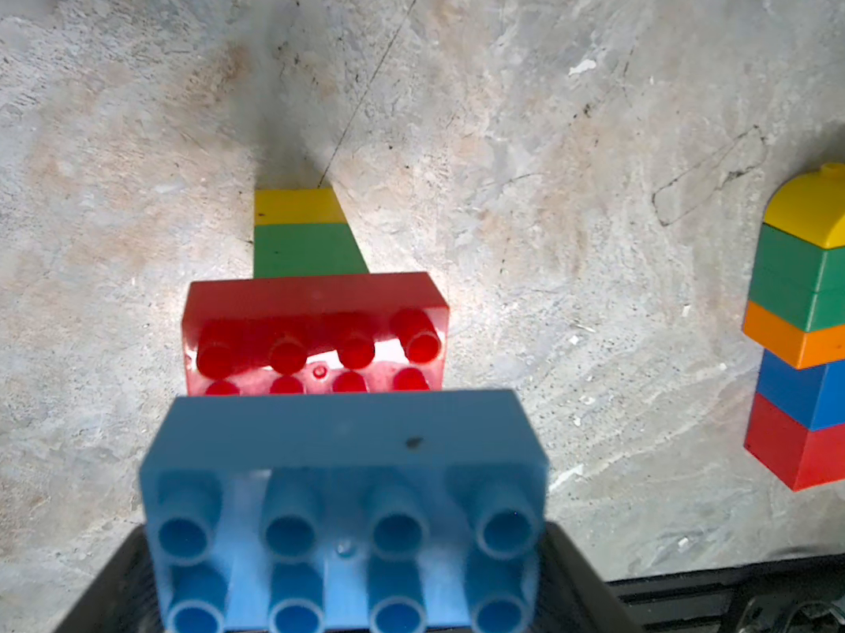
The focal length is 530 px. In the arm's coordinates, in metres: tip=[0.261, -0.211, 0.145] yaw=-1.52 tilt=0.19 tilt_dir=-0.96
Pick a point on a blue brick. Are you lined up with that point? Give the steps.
Blue brick: at (340, 441)
Spot straight below the gripper: (347, 544)
Offset right in the image ≈ -0.001 m
Offset up in the image ≈ 0.023 m
Image right, in the arm's axes = (cos(yaw), sin(yaw)) = (cos(-1.52), sin(-1.52)) = (0.051, -0.999)
Image up, in the arm's axes = (-sin(yaw), cos(yaw)) = (0.999, 0.051)
Move = offset right * image right + offset up * image up = -0.001 * (0.051, -0.999) + 0.023 * (0.999, 0.051) = (0.023, 0.002) m
New position = tip + move = (0.261, -0.211) + (0.023, 0.002) = (0.284, -0.209) m
Length of the move = sqrt(0.023^2 + 0.002^2) = 0.023 m
Lined up (within 0.02 m)? 0.023 >= 0.02, so no
